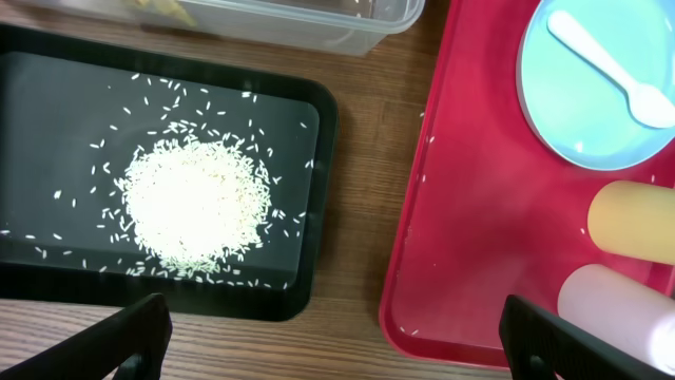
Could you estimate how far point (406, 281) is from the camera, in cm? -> 32.0 centimeters from the camera.
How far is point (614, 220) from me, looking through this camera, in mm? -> Approximately 316 millimeters.
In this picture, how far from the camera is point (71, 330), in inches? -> Maybe 11.2 inches.
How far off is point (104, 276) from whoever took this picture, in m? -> Somewhere near 0.282 meters.
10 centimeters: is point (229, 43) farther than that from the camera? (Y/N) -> Y
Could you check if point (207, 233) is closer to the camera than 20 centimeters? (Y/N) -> N
